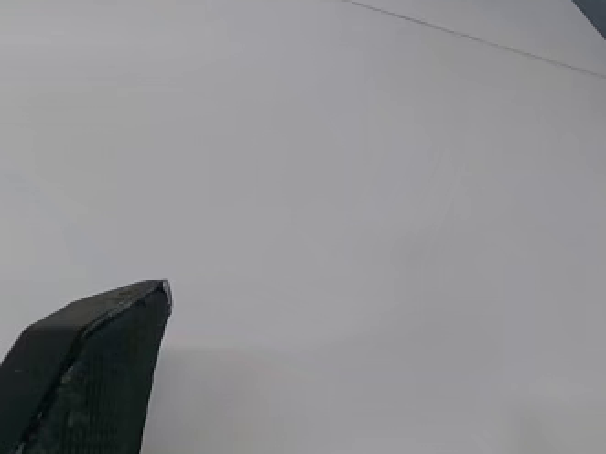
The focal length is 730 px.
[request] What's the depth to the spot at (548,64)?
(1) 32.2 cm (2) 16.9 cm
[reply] 1
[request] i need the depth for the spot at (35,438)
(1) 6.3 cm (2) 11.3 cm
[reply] 1
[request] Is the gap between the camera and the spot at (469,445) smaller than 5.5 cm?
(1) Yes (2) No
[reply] 2
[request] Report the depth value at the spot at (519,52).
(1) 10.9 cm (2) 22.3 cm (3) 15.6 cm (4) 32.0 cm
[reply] 4
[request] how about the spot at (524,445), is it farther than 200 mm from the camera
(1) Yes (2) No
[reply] 2
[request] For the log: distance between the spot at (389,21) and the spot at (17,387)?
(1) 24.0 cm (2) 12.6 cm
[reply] 1
